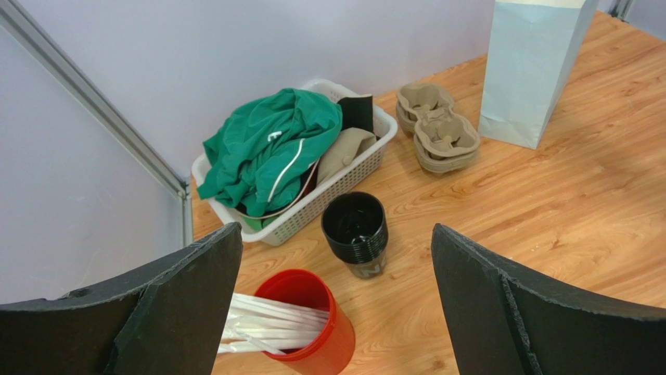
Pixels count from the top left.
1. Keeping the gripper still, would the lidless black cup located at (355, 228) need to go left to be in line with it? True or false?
True
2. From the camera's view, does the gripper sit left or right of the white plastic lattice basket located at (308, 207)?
Right
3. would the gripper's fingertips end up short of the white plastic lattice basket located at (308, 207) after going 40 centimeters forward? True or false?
False
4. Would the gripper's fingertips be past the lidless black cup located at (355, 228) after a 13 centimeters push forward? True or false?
False
